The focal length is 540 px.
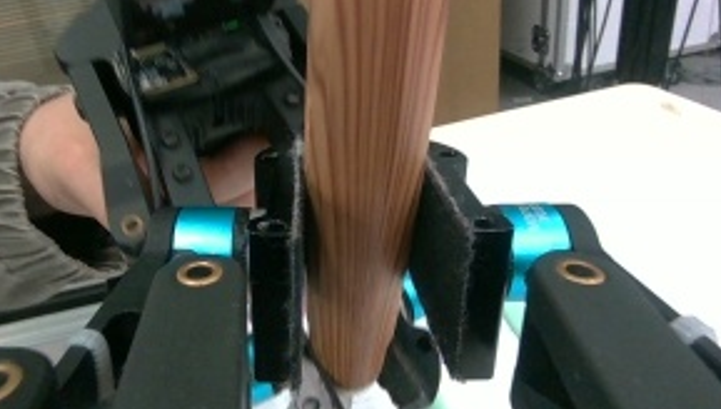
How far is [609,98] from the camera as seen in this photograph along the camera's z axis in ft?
2.008

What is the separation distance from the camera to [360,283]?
0.297ft

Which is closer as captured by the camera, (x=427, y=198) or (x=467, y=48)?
(x=427, y=198)

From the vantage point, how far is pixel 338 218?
84 millimetres

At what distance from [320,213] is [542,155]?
1.535ft

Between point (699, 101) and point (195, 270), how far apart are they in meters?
2.407

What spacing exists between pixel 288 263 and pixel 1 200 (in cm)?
18.8

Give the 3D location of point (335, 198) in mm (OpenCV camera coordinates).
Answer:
(-4, -1, 82)

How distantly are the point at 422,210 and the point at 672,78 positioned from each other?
2.573 meters

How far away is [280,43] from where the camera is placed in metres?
0.158

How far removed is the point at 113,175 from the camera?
12.9 cm

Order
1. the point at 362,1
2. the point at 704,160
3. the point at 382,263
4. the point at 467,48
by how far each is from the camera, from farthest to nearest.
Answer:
the point at 467,48 → the point at 704,160 → the point at 382,263 → the point at 362,1

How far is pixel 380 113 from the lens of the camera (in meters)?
0.074

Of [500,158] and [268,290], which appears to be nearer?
[268,290]

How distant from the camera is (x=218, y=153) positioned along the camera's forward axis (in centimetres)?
17.4

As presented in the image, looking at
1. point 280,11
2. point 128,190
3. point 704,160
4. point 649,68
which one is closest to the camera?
point 128,190

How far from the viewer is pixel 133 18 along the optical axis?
0.131 m

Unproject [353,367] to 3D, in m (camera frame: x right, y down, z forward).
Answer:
(-0.002, 0.032, 0.110)

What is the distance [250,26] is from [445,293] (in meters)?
0.112

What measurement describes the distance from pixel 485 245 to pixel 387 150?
0.018 metres

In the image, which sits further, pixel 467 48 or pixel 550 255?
pixel 467 48

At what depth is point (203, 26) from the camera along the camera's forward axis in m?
0.150

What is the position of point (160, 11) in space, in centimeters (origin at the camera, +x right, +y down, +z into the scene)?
(-5.2, -5.1, 13.4)
